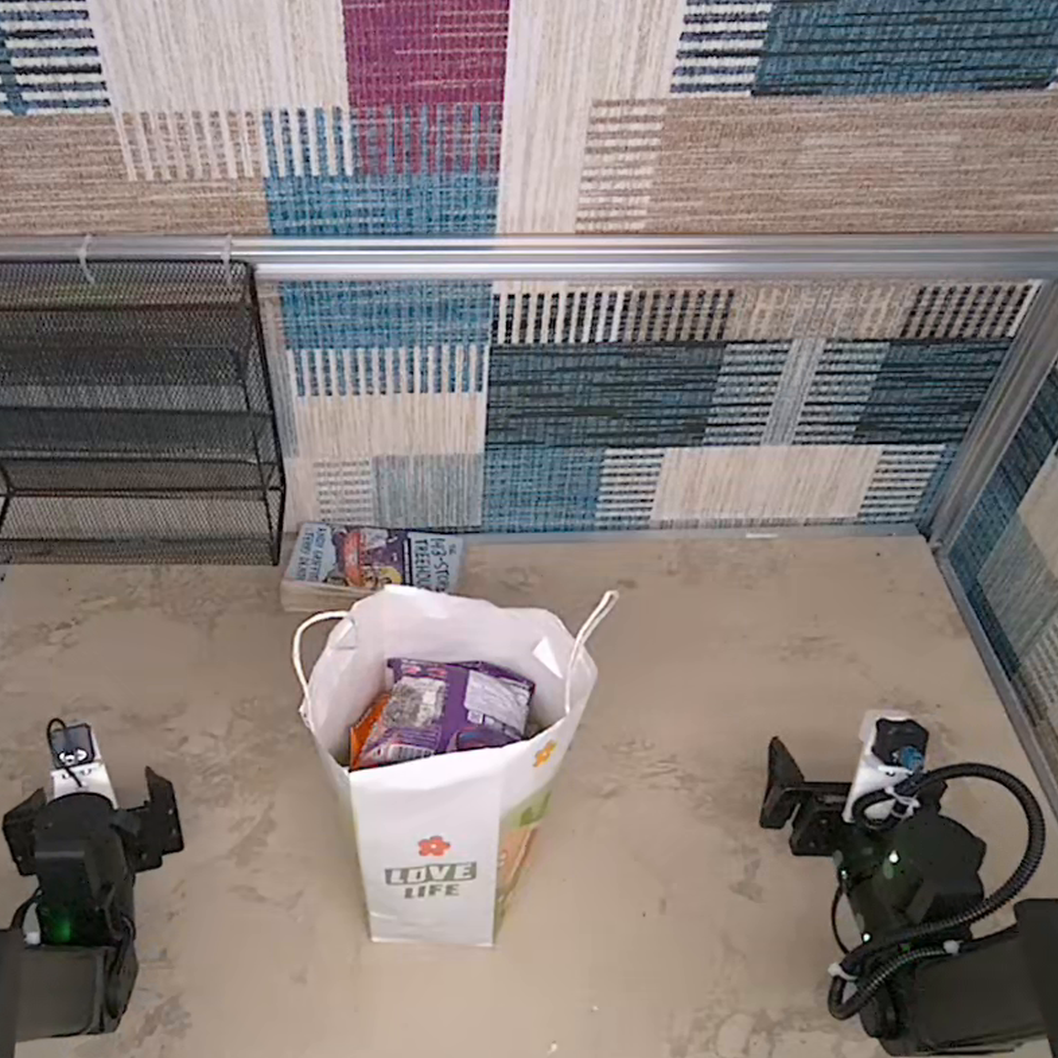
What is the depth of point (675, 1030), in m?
0.869
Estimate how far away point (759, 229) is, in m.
0.996
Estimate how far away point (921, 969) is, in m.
0.688
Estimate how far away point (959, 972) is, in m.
0.650
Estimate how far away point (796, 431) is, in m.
1.185
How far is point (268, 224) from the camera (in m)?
0.965
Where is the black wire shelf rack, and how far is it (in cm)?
(22, 376), 108.1 cm
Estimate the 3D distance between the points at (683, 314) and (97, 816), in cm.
76.4
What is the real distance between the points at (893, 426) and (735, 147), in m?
0.420
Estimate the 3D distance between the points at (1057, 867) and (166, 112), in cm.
108.1
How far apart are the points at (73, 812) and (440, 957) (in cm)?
35.0
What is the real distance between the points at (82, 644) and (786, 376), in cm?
84.0
